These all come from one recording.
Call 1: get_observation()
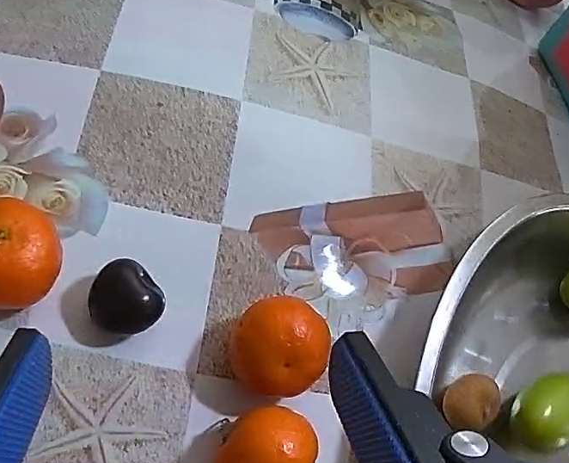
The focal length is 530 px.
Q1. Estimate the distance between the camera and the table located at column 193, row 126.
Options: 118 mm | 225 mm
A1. 225 mm

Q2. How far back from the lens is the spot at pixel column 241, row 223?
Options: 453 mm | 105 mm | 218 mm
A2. 218 mm

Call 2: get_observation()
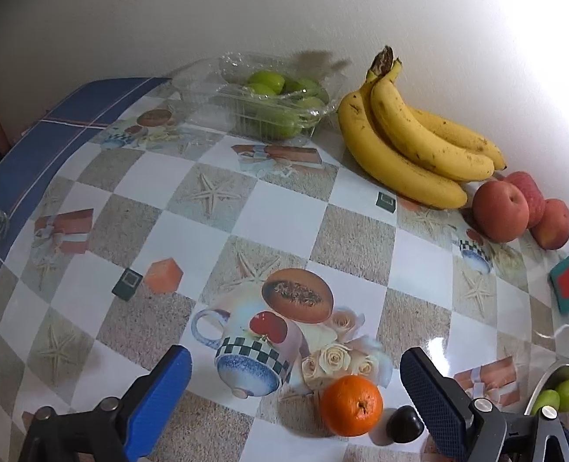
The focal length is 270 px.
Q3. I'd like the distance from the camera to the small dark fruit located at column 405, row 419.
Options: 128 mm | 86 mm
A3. 128 mm

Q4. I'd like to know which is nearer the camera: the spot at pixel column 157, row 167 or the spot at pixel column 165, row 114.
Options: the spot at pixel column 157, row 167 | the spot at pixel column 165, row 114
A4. the spot at pixel column 157, row 167

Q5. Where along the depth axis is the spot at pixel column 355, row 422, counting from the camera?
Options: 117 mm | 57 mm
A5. 117 mm

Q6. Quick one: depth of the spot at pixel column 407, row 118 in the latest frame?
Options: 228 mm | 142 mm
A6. 228 mm

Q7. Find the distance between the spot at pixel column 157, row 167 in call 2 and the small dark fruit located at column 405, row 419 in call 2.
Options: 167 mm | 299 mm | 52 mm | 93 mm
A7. 299 mm

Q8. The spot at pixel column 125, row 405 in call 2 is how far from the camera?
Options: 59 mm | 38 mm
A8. 59 mm

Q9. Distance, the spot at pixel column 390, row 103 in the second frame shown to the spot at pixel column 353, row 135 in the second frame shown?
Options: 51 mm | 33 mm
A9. 51 mm

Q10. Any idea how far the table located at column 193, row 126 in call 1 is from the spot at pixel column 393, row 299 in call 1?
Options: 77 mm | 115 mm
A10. 115 mm

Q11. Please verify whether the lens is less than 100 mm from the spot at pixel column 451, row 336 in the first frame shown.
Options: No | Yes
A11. No

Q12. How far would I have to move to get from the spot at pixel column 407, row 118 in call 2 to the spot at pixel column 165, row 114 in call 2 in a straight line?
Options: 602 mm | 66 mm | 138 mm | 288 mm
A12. 288 mm

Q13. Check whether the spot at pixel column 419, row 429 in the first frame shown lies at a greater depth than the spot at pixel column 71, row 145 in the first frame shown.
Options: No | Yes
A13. No

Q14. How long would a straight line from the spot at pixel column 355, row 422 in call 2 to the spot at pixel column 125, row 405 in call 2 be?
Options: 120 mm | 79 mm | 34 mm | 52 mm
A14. 120 mm

